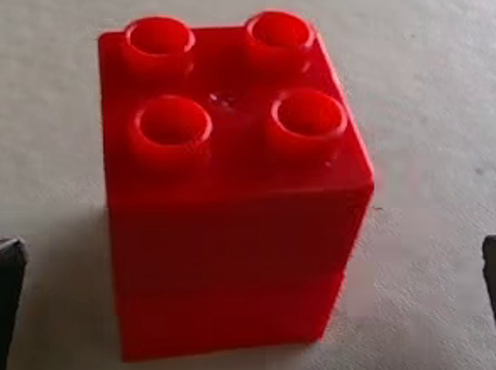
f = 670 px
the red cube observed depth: 0.078 metres
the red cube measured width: 0.032 metres
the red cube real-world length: 0.048 metres
